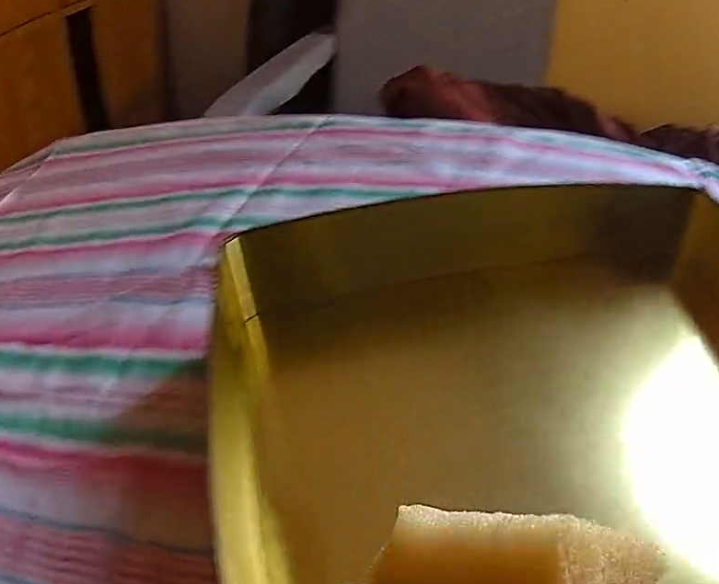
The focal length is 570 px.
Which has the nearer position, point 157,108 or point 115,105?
point 115,105

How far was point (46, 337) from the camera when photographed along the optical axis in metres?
0.319

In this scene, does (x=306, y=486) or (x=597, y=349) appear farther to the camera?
(x=597, y=349)

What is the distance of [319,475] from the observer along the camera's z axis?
0.705ft

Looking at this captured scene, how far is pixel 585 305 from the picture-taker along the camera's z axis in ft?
0.936

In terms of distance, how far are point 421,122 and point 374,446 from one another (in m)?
0.365

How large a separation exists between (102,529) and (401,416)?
0.138m

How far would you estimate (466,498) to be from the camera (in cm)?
20.0

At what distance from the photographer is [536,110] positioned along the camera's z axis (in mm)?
581

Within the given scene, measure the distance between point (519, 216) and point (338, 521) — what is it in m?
0.186

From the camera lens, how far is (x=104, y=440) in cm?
24.6

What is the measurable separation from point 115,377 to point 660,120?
955 millimetres

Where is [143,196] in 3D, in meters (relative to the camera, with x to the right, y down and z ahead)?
(-0.182, -0.088, 0.451)

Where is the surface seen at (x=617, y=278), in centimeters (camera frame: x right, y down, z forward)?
(14.6, -1.3, 30.4)

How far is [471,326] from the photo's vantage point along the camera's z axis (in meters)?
0.276

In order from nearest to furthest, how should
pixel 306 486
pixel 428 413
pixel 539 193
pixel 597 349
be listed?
1. pixel 306 486
2. pixel 428 413
3. pixel 597 349
4. pixel 539 193

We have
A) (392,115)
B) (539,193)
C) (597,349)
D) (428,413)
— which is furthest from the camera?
(392,115)

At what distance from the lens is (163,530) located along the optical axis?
0.665 ft

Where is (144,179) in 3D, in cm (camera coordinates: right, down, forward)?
(-19.4, -10.9, 48.1)

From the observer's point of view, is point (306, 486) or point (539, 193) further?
point (539, 193)

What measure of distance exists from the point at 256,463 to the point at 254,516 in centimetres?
2.6

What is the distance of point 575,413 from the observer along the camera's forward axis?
0.227 metres

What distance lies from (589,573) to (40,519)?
0.233m
